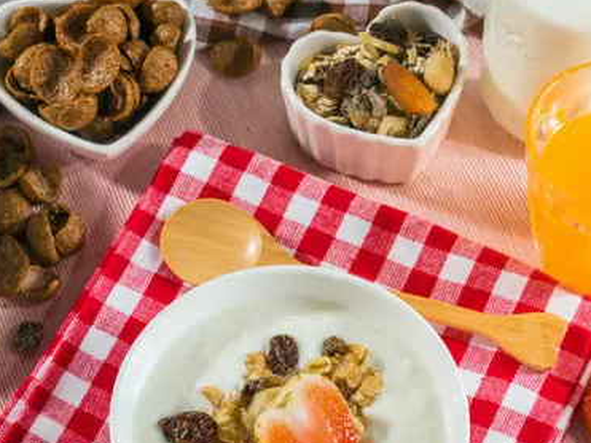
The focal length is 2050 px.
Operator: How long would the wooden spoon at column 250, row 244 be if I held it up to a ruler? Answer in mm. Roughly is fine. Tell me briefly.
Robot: close to 154 millimeters
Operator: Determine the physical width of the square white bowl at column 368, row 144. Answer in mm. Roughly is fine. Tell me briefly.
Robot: Something like 76 millimeters.
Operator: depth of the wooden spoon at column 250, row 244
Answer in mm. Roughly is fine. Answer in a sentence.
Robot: It's roughly 774 millimeters from the lens.
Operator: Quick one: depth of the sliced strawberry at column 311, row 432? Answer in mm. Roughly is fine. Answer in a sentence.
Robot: It's about 706 millimeters away.
